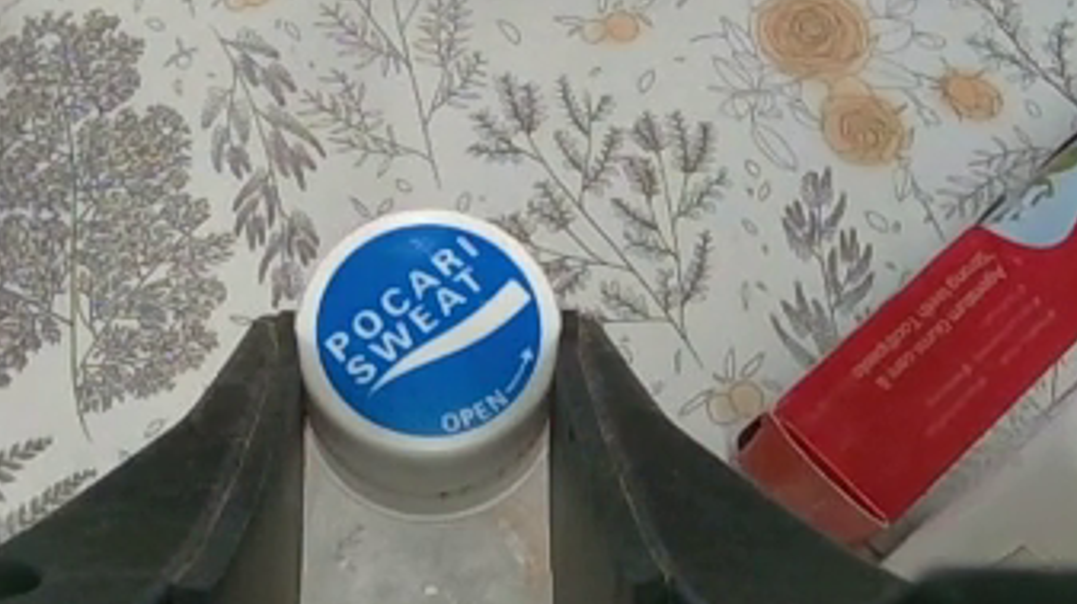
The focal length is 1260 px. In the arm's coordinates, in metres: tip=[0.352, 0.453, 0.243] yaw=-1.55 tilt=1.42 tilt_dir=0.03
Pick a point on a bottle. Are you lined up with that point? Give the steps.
Bottle: pixel (429, 317)
Where the gripper would land if it went straight down: (436, 347)
Offset right in the picture ≈ 0.001 m
Offset up in the picture ≈ -0.004 m
Picture right, in the arm's axes = (cos(yaw), sin(yaw)) = (cos(-1.55), sin(-1.55)) = (0.021, -1.000)
Picture up, in the arm's axes = (-sin(yaw), cos(yaw)) = (1.000, 0.021)
Move = offset right * picture right + offset up * picture up = 0.001 * (0.021, -1.000) + (-0.004) * (1.000, 0.021) = (-0.004, -0.001) m
Goal = tip + move = (0.352, 0.453) + (-0.004, -0.001) = (0.348, 0.452) m
Distance to move = sqrt((-0.004)^2 + (-0.001)^2) = 0.004 m
Lined up (within 0.02 m)? 0.004 < 0.02, so yes
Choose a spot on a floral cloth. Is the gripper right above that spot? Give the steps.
Floral cloth: pixel (23, 164)
Where the gripper would land if it went straight down: (436, 347)
Offset right in the picture ≈ -0.152 m
Offset up in the picture ≈ 0.163 m
Picture right, in the arm's axes = (cos(yaw), sin(yaw)) = (cos(-1.55), sin(-1.55)) = (0.021, -1.000)
Picture up, in the arm's axes = (-sin(yaw), cos(yaw)) = (1.000, 0.021)
Move = offset right * picture right + offset up * picture up = -0.152 * (0.021, -1.000) + 0.163 * (1.000, 0.021) = (0.160, 0.155) m
Goal = tip + move = (0.352, 0.453) + (0.160, 0.155) = (0.512, 0.608) m
Distance to move = sqrt(0.160^2 + 0.155^2) = 0.223 m
Lined up (within 0.02 m)? 0.223 >= 0.02, so no
